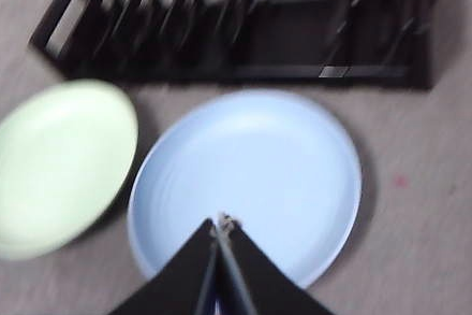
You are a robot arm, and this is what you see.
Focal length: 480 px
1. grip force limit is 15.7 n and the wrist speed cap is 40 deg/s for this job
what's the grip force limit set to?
the grip force limit is 15.7 n.
2. Am I to the right of the blue plate near [245, 183], meaning I should slide left?
no
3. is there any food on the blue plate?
no, the blue plate is empty.
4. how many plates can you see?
two plates
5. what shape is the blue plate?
round
